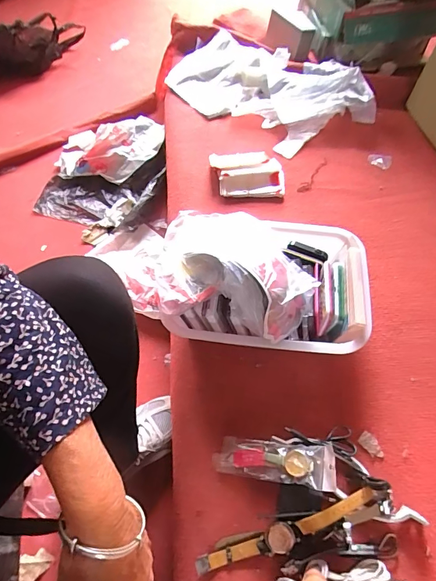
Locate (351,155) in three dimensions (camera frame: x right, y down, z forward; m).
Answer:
(0.287, -0.290, 0.796)

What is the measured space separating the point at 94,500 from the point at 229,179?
61.7 centimetres

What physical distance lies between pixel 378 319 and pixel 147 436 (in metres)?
0.42

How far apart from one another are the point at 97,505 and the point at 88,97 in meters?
1.32

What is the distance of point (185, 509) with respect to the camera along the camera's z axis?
48.0 centimetres

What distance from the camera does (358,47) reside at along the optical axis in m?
0.98

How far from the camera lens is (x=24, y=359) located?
0.889ft

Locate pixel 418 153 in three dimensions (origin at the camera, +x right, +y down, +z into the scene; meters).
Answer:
(0.438, -0.299, 0.813)

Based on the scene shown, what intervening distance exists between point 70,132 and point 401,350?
3.501 feet

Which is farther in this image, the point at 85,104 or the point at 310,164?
the point at 85,104

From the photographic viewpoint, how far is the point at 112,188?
3.253ft

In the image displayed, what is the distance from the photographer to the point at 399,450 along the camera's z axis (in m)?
0.49

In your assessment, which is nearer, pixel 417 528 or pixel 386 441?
pixel 417 528

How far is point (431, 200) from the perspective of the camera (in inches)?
28.73

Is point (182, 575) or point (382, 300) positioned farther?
point (382, 300)

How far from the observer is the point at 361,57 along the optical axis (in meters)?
1.00

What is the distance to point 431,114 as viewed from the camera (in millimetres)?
1132

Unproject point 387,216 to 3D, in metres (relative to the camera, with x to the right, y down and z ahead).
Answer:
(0.321, -0.140, 0.703)

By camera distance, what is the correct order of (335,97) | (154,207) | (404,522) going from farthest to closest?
(154,207) → (335,97) → (404,522)

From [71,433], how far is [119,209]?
75.3 cm

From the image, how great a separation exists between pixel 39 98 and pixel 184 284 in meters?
1.13

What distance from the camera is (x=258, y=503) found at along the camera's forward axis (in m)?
0.45

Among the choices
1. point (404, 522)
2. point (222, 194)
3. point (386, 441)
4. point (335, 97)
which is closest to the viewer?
point (404, 522)
